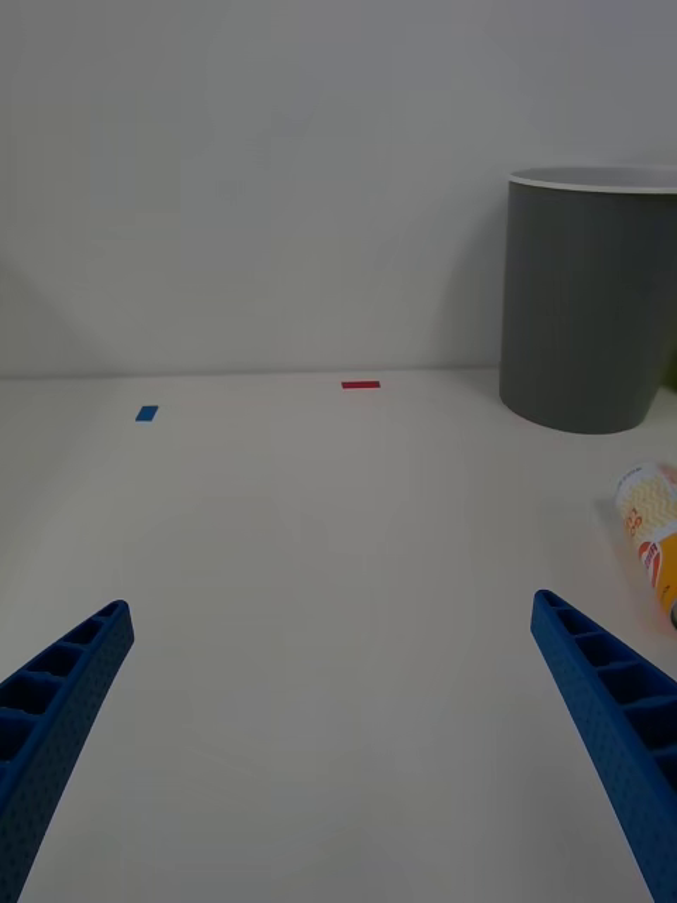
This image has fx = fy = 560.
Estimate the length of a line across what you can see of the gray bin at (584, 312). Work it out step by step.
True size: about 28.2 cm
Edges: (588, 168), (588, 433)
Size in pixels = 433 - 168 = 265 px
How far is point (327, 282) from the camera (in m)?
0.640
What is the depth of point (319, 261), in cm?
62.5
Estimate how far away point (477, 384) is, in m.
0.664
